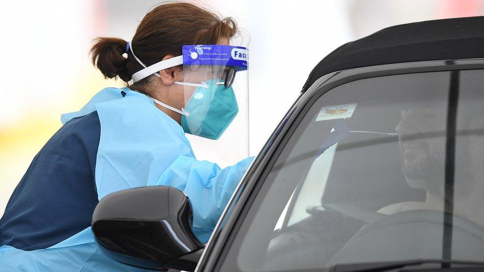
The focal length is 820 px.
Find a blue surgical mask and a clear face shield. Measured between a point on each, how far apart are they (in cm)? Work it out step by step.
Blue surgical mask: at (210, 110), depth ≈ 149.0 cm
Clear face shield: at (212, 100), depth ≈ 147.5 cm
Gap across the image ≈ 1.9 cm
Depth gap = 149.0 − 147.5 = 1.5 cm
Total distance = √(gap across the image² + depth gap²) = √(1.9² + 1.5²) = 2.4 cm
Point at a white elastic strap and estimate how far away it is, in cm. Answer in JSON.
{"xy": [153, 66], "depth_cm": 140.8}
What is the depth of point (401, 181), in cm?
92.9
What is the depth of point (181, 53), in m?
1.416
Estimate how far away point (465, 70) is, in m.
0.964
